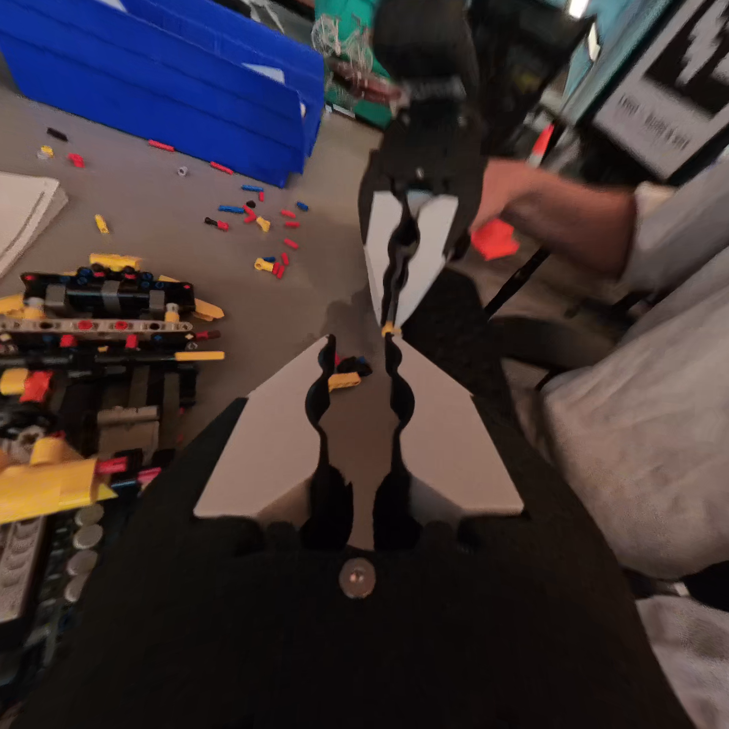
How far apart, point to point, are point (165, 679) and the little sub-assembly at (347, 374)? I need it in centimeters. roughly 19.3 centimeters
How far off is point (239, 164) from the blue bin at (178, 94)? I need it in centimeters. roughly 7.4 centimeters
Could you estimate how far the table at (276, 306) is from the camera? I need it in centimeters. roughly 26.2 centimeters
